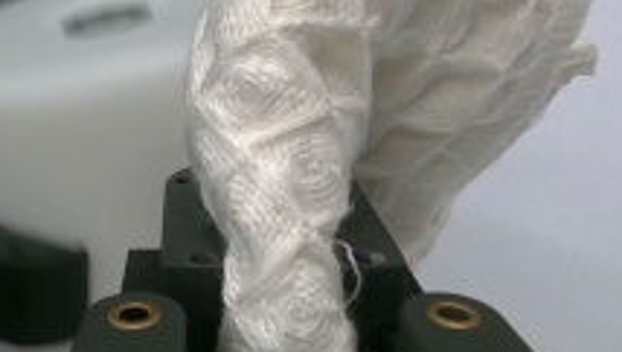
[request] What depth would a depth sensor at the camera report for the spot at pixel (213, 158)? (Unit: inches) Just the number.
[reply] 3.0
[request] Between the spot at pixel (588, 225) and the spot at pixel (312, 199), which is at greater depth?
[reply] spot at pixel (588, 225)
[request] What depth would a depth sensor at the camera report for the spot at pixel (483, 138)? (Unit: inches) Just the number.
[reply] 4.3
